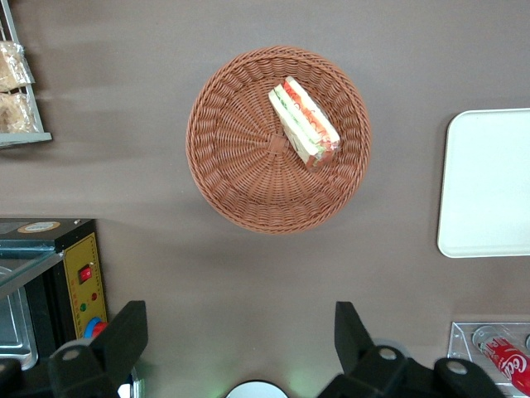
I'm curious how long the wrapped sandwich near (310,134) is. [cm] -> 14.5
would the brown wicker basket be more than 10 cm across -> Yes
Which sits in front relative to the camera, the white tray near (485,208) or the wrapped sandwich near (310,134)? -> wrapped sandwich
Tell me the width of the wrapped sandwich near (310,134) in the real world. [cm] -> 6.3
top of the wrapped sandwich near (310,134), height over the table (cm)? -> 12.1
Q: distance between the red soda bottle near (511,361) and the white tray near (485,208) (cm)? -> 27.8
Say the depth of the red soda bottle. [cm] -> 57.6
